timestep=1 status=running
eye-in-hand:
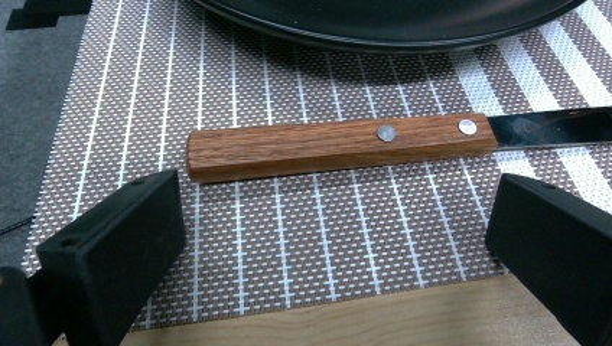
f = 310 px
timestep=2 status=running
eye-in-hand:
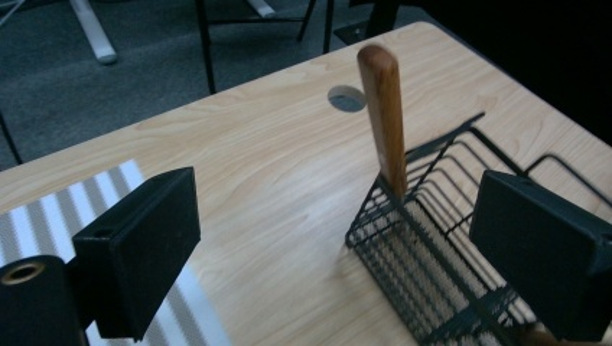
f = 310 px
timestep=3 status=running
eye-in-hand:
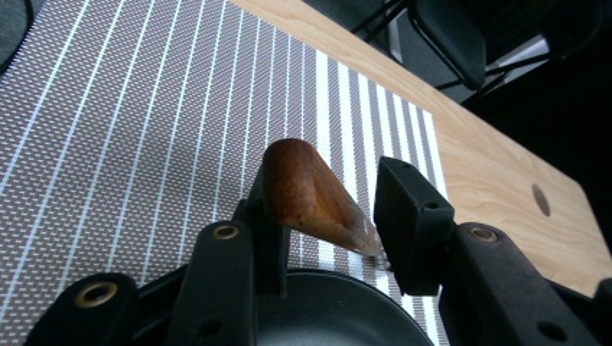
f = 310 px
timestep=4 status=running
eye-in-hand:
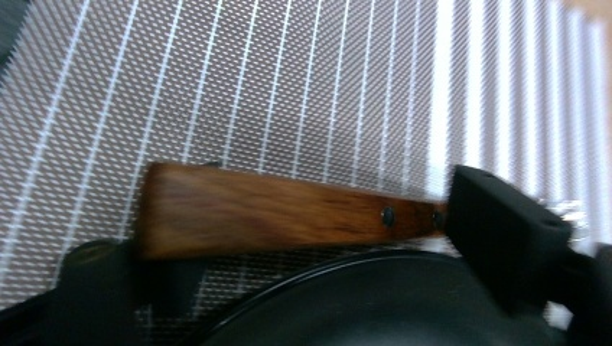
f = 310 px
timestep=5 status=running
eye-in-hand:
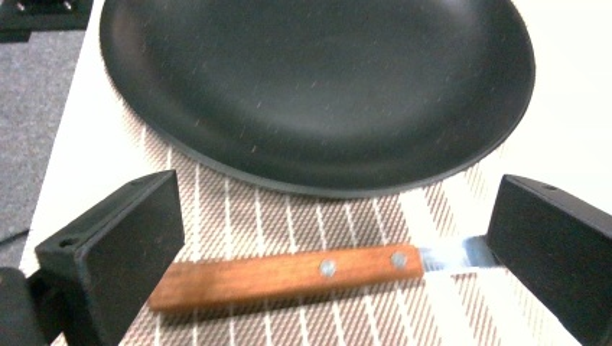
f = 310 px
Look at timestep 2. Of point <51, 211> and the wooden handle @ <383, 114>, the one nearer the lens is the wooden handle @ <383, 114>.
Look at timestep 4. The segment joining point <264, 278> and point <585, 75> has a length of 244mm.
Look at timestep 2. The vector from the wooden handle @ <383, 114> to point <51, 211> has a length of 299mm.
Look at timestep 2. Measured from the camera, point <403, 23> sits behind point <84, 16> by 257mm.
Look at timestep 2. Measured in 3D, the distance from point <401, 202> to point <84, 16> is 1668mm.
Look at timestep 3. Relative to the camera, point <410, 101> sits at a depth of 312mm.
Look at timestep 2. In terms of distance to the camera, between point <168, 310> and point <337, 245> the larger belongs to point <337, 245>.
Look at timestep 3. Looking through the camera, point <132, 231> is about 129mm away.
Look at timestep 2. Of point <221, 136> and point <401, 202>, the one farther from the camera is point <221, 136>.
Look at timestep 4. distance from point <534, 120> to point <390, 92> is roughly 100mm
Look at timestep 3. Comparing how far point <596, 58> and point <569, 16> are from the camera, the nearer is point <569, 16>.
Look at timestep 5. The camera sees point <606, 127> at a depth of 169mm.
